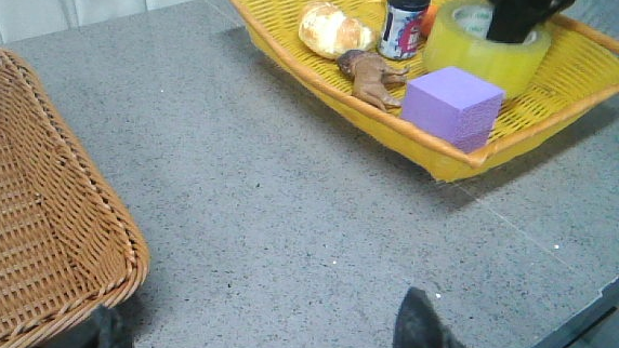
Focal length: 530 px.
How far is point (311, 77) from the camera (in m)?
0.49
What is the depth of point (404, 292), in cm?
39.2
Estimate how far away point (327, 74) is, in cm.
58.9
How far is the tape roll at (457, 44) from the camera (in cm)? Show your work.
Physical size ≈ 10.2 cm
Edge pixels: (433, 28), (537, 65)
Apparent size = sqrt((537 - 433)^2 + (65 - 28)^2) = 110 px
Depth = focal length * physical size / apparent size = 530 * 10.2 / 110 = 49.1 cm
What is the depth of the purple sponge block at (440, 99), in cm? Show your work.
Physical size ≈ 8.4 cm
Edge pixels: (408, 84), (493, 124)
Apparent size = sqrt((493 - 408)^2 + (124 - 84)^2) = 94 px
Depth = focal length * physical size / apparent size = 530 * 8.4 / 94 = 47.4 cm
